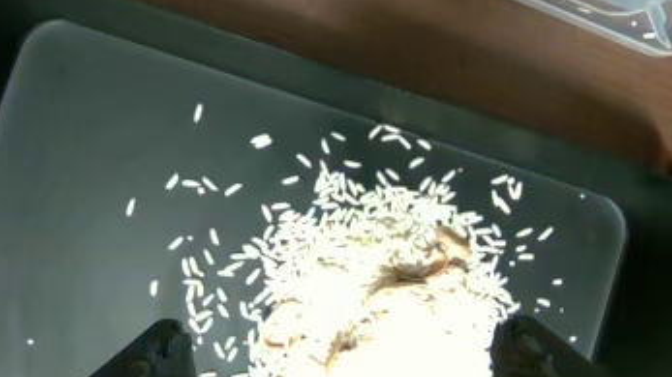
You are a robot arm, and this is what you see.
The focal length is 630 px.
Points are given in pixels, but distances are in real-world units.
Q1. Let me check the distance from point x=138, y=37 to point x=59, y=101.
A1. 0.039 metres

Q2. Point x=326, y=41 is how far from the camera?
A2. 0.244 metres

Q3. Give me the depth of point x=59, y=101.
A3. 0.238 metres

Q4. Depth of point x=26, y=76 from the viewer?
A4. 0.237 metres

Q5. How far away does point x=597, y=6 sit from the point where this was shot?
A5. 0.245 metres

